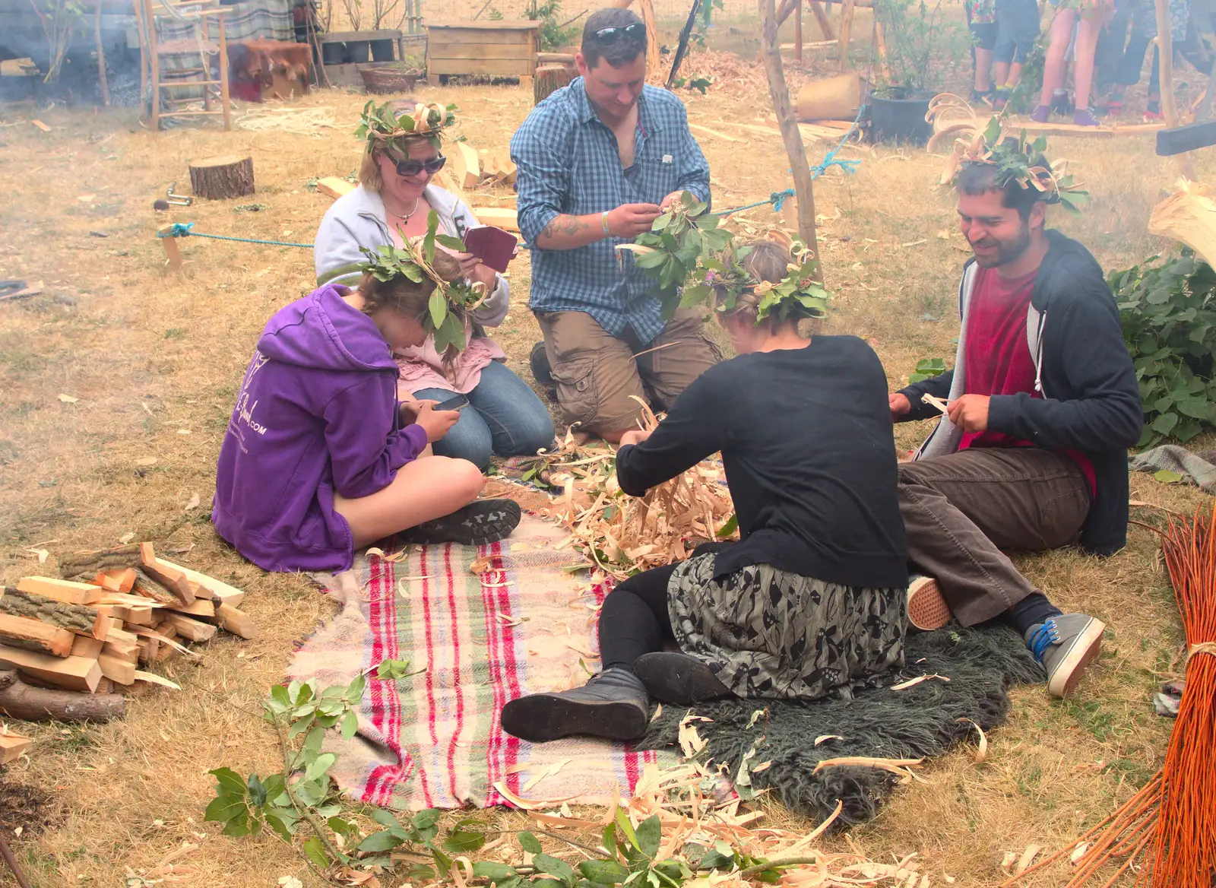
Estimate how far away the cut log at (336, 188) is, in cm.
878.1
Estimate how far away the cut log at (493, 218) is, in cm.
821.1
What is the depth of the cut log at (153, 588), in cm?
361.7
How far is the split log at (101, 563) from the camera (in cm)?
374.8
